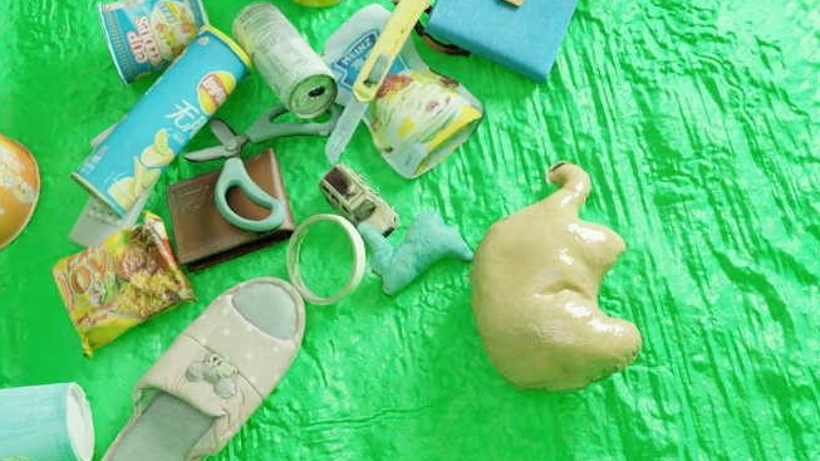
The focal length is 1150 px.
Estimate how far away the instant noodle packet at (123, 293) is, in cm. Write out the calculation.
Edge pixels: (65, 308), (173, 251)
Real span parallel to the image plane: about 12.2 cm
Span in pixels = sqrt((173 - 65)^2 + (308 - 251)^2) = 122 px
Distance = focal length * real span / span in pixels = 1150 * 12.2 / 122 = 115.0 cm
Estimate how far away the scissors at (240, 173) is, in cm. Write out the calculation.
Edge pixels: (283, 106), (224, 218)
Real span parallel to the image plane: about 12.7 cm
Span in pixels = sqrt((283 - 224)^2 + (218 - 106)^2) = 127 px
Distance = focal length * real span / span in pixels = 1150 * 12.7 / 127 = 115.0 cm
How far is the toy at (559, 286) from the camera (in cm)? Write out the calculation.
Edge pixels: (558, 161), (558, 391)
Real span parallel to the image plane: about 20.5 cm
Span in pixels = 391 - 161 = 230 px
Distance = focal length * real span / span in pixels = 1150 * 20.5 / 230 = 102.5 cm
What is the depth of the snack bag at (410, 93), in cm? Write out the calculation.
Edge pixels: (334, 32), (454, 151)
Real span parallel to the image plane: about 17.2 cm
Span in pixels = sqrt((454 - 334)^2 + (151 - 32)^2) = 169 px
Distance = focal length * real span / span in pixels = 1150 * 17.2 / 169 = 117.0 cm
